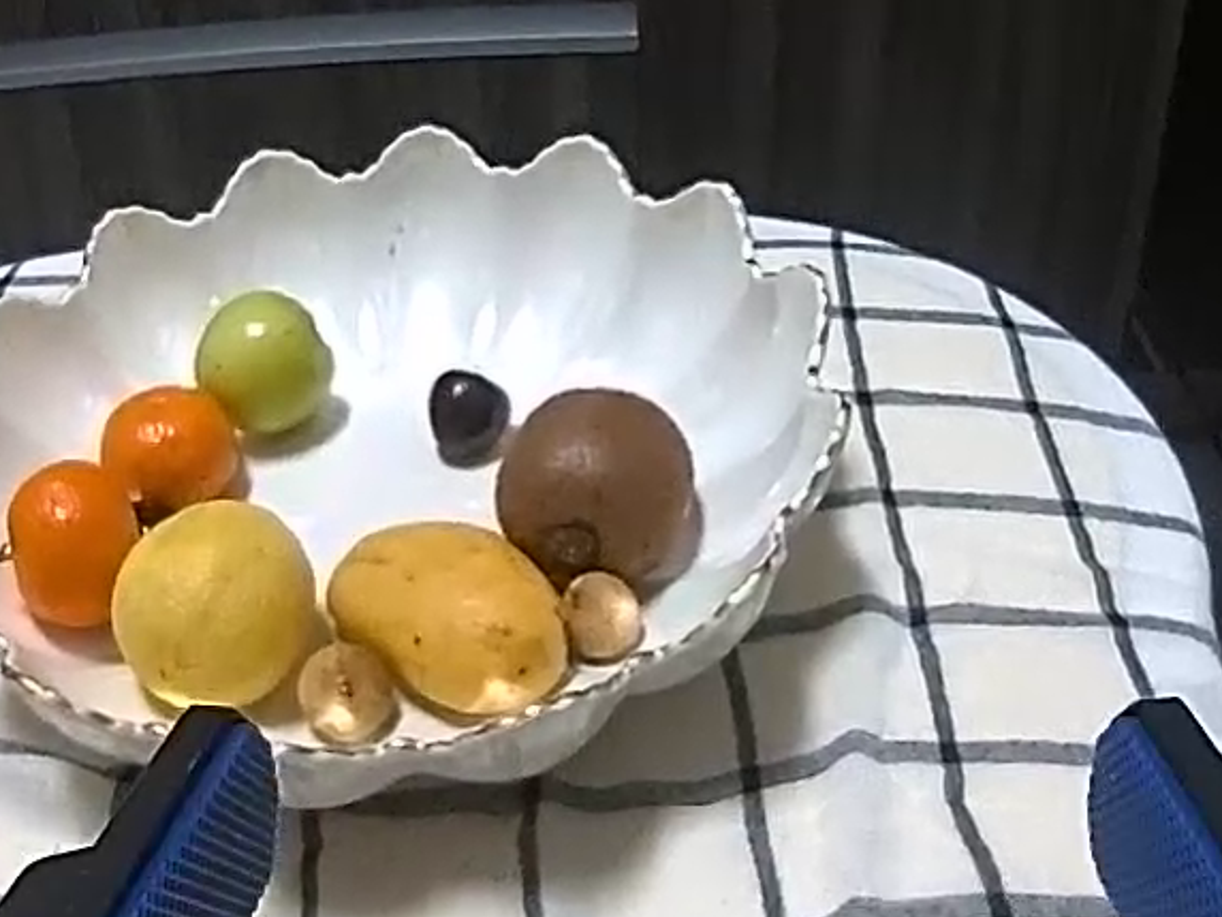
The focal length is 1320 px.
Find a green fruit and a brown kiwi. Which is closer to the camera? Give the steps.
Green fruit: pixel (261, 360), depth: about 43.0 cm
Brown kiwi: pixel (599, 488), depth: about 36.8 cm
Compare the depths: 36.8 < 43.0
Closer: brown kiwi
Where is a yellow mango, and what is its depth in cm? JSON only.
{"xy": [449, 616], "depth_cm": 34.1}
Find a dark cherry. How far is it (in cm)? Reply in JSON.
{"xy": [464, 413], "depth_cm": 43.4}
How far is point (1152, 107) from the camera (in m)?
0.970
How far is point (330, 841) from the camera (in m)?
0.330
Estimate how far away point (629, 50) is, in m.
0.947
